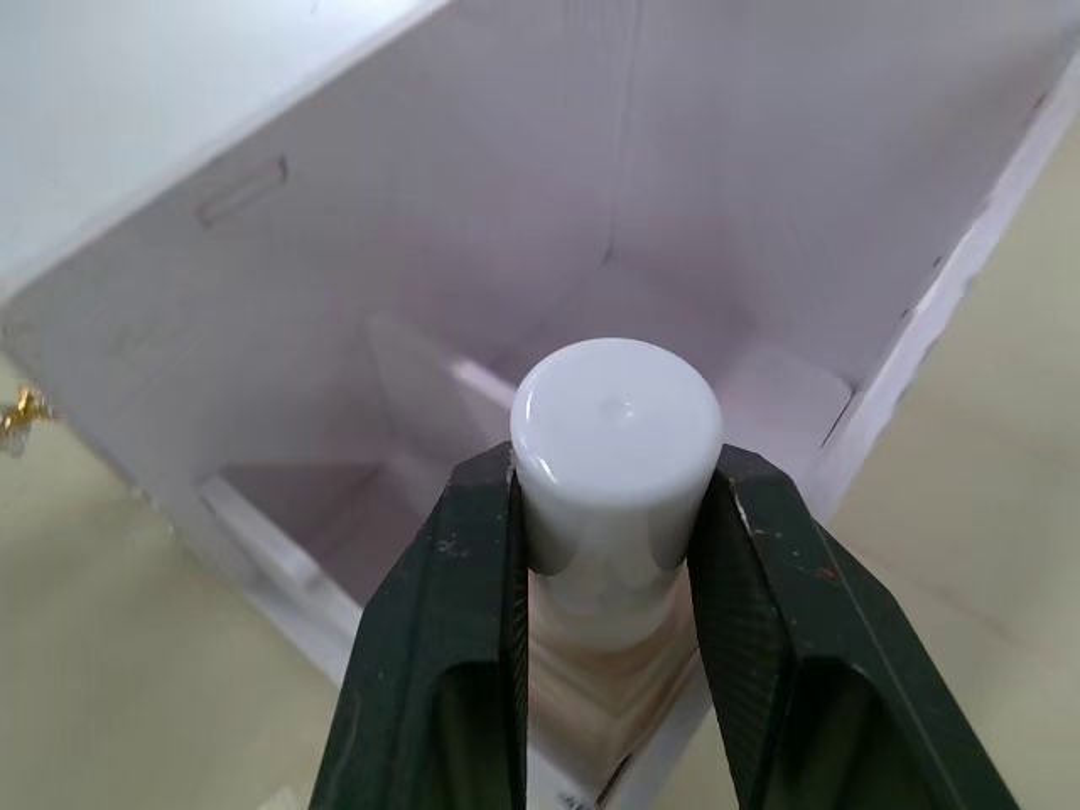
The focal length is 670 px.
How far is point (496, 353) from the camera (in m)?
0.228
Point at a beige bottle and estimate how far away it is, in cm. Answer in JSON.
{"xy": [615, 415], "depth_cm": 8.0}
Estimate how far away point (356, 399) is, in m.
0.173
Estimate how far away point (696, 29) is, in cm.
18.5
